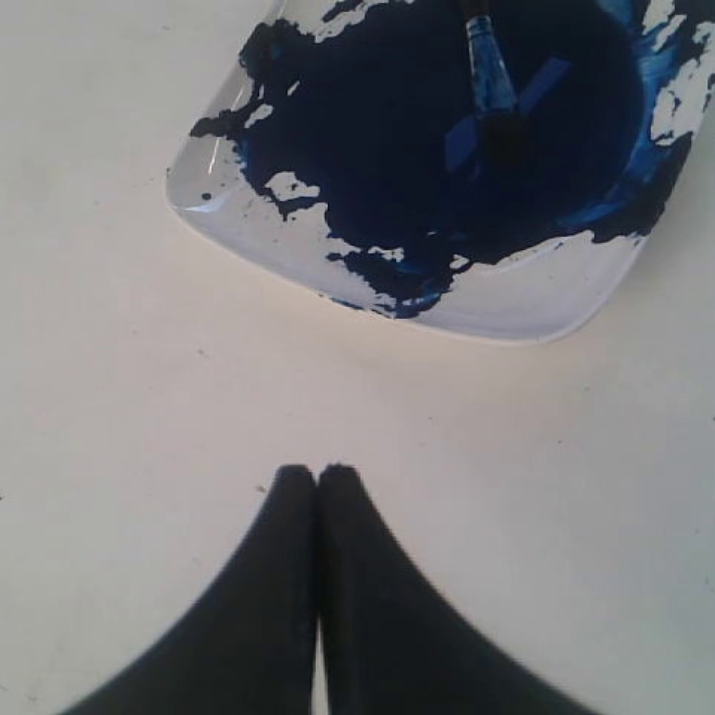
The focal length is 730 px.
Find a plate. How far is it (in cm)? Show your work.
Pixel: (517, 312)
Edge pixels: (167, 170), (679, 170)
Span in pixels = 679 - 167 = 512 px
True span ≈ 24.1 cm
Distance = focal length · true span / span in pixels = 730 · 24.1 / 512 = 34.4 cm
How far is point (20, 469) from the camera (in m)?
0.36
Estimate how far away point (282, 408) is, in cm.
33.7
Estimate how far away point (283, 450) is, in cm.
32.8
